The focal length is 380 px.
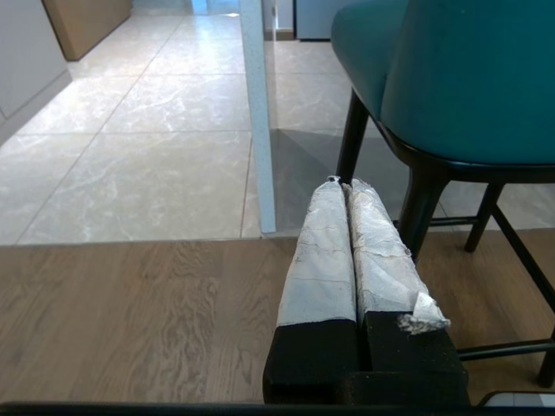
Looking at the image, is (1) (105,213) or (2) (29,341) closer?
(2) (29,341)

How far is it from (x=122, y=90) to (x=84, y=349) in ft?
4.504

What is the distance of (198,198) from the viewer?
1.204 metres

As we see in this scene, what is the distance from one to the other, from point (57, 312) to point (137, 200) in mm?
409

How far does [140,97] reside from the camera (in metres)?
1.781

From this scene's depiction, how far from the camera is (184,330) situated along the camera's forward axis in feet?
2.819

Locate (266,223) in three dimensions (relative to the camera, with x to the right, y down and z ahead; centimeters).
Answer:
(-2.9, 4.3, 105.2)

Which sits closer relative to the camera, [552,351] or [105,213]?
[552,351]

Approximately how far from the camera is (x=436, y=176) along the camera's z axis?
38.2 cm

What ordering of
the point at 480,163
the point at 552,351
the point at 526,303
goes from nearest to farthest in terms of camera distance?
the point at 480,163 → the point at 552,351 → the point at 526,303

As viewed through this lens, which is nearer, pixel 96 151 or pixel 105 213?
pixel 105 213

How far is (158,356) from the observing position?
81.6cm

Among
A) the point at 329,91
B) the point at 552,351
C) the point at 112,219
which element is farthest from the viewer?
the point at 329,91

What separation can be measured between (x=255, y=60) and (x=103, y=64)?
5.596 feet

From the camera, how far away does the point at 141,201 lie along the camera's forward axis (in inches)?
47.46

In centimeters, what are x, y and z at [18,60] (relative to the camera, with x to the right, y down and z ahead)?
(-104.6, -60.1, 161.5)

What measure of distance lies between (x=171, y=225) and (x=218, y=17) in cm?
220.3

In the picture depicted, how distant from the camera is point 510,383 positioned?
0.723 meters

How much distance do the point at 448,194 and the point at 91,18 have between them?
228.8cm

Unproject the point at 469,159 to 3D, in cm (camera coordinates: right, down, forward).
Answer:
(18.5, -4.7, 34.6)

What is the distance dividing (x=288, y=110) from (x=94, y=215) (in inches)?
35.21

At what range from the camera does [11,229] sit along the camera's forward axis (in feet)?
3.769

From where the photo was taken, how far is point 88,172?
1.340 metres
